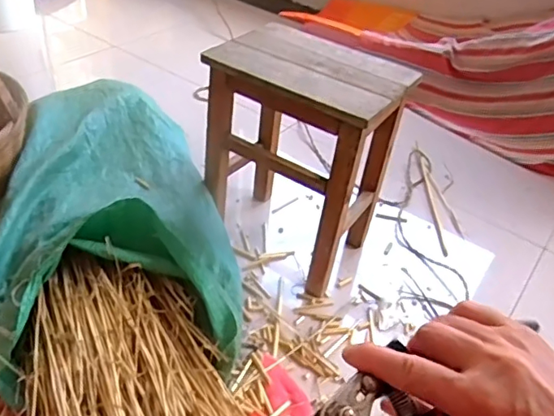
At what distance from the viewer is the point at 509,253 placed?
1348 mm

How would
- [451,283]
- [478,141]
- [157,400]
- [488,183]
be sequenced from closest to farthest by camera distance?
[157,400], [451,283], [488,183], [478,141]

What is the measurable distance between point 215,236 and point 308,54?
404mm

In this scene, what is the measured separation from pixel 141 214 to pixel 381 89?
0.481 m

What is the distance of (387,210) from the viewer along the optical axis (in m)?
1.415

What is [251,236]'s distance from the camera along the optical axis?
1.295 m

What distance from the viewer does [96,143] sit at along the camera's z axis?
1234 mm

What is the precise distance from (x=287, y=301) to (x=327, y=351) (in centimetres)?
14.9

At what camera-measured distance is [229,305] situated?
946 millimetres

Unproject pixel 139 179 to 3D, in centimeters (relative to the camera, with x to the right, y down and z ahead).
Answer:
(-29.2, -6.1, 114.6)

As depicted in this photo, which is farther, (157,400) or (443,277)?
(443,277)

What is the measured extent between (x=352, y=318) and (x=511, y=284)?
1.403 ft

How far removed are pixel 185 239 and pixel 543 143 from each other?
4.152ft

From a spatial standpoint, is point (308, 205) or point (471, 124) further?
point (471, 124)

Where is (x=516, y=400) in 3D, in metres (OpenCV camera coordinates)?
(0.121, 0.097, 0.272)

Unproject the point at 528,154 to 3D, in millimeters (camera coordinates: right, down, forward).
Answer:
(804, -170, 1727)

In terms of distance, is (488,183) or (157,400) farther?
(488,183)

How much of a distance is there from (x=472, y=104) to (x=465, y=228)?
2.303 feet

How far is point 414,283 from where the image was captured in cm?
123.5

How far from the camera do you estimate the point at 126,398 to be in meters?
0.792

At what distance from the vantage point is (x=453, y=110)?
75.36 inches

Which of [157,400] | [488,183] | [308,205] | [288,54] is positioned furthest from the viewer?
[488,183]

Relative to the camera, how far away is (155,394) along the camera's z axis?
32.66 inches
